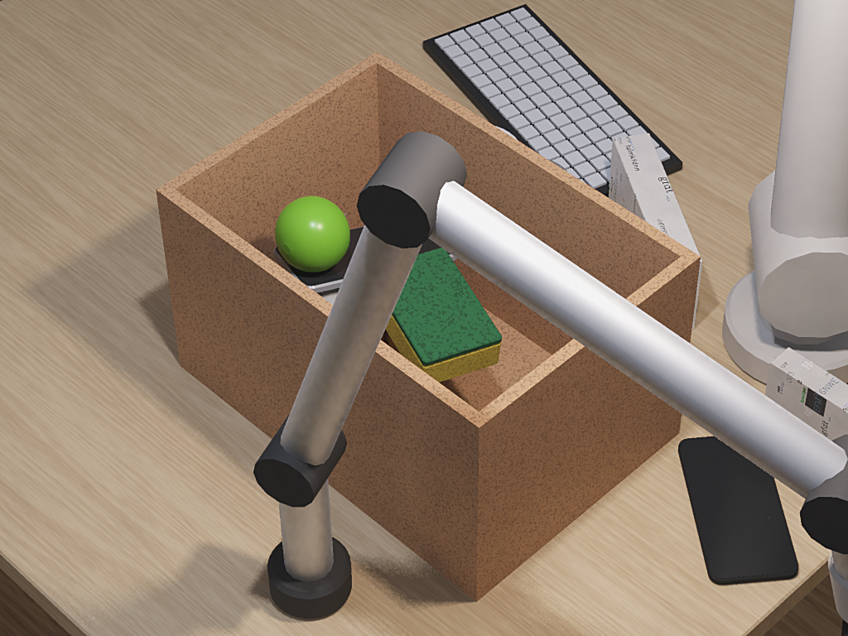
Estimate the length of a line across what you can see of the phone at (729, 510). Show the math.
True span ≈ 7.7 cm
Edge pixels: (695, 519), (779, 498)
Span in the image = sqrt((779 - 695)^2 + (519 - 498)^2) = 87 px
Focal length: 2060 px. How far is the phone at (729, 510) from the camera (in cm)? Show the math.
Distance = focal length * true span / span in the image = 2060 * 7.7 / 87 = 182.3 cm
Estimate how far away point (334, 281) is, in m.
1.782
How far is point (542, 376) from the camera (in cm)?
159.0
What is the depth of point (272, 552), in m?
1.710
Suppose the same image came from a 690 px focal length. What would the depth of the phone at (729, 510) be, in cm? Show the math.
Distance = focal length * true span / span in the image = 690 * 7.7 / 87 = 61.1 cm
